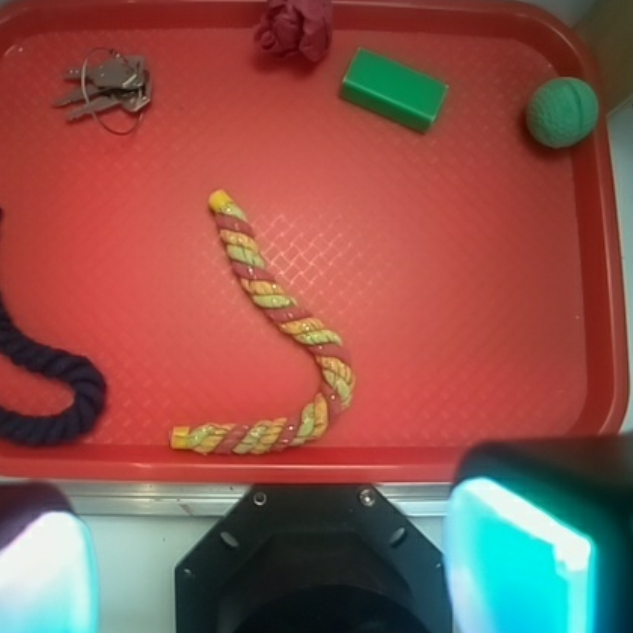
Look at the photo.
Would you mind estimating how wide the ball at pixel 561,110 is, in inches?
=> Somewhere near 1.7 inches.
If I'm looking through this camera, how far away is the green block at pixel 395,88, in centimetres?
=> It's 30.4 centimetres away.
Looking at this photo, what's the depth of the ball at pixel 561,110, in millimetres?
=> 290 millimetres from the camera.
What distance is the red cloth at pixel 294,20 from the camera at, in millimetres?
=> I'd say 279 millimetres.
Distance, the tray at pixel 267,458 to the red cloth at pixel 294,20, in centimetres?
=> The distance is about 25.3 centimetres.
